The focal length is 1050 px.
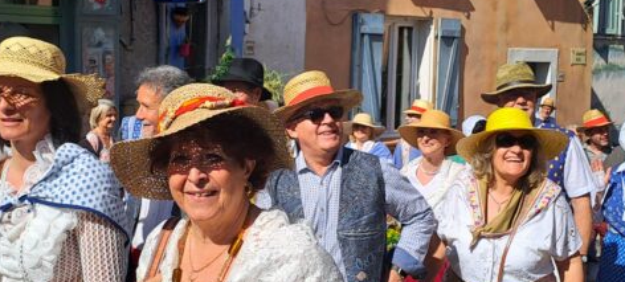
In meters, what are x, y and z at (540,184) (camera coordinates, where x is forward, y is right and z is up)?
(4.81, 1.04, -0.20)

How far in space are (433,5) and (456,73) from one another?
1.22 meters

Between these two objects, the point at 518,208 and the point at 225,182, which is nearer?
the point at 225,182

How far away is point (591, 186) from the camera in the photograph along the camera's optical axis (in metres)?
6.62

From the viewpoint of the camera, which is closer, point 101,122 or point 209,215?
point 209,215

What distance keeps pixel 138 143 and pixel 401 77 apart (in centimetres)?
1386

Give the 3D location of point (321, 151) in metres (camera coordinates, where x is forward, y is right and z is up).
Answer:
(4.74, 0.04, -0.05)

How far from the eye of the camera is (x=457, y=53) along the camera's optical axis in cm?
1716

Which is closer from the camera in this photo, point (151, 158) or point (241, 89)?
point (151, 158)

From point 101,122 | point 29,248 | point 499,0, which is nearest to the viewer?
point 29,248

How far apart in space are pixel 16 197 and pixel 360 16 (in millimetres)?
12024

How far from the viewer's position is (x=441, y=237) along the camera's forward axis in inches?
194

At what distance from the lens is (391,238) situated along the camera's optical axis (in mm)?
6493

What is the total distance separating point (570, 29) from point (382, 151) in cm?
1263

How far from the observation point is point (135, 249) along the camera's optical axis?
466 cm

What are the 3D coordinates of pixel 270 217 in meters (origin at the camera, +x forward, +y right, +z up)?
(2.79, -0.11, -0.21)

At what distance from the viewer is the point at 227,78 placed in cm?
546

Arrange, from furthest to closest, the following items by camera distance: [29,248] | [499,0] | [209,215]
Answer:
[499,0] > [29,248] > [209,215]

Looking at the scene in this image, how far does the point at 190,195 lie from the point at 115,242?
0.73 meters

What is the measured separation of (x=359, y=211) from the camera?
469 centimetres

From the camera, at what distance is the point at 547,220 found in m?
4.68

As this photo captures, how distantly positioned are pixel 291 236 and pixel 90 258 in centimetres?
96

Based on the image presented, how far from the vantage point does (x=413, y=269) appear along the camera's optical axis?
4714 mm
